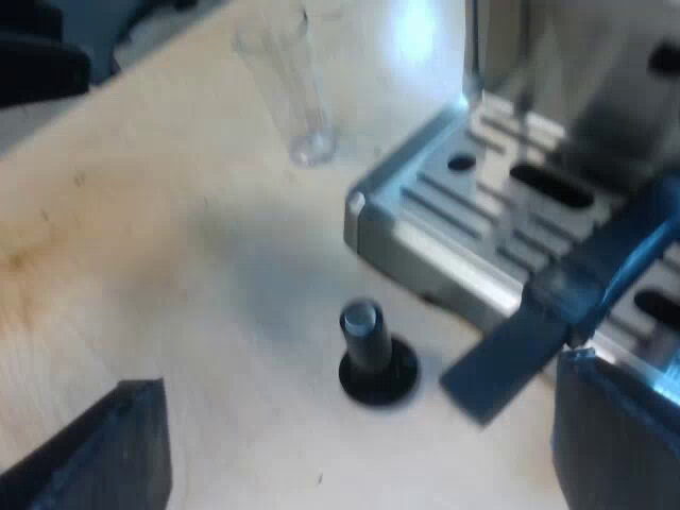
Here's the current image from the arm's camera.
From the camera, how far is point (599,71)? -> 376 mm
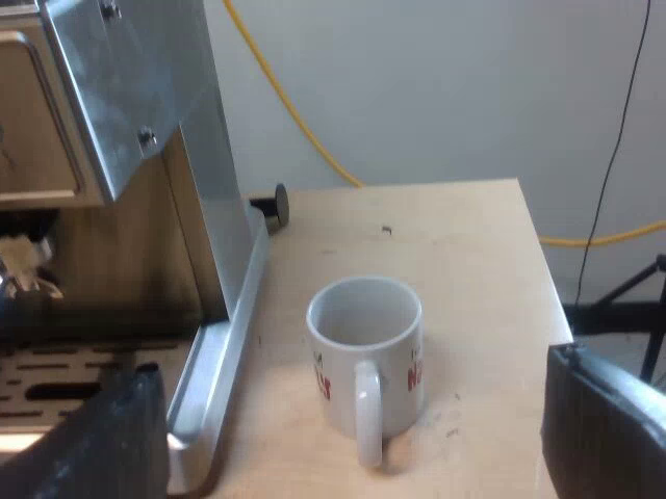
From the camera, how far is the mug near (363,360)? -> 414 mm
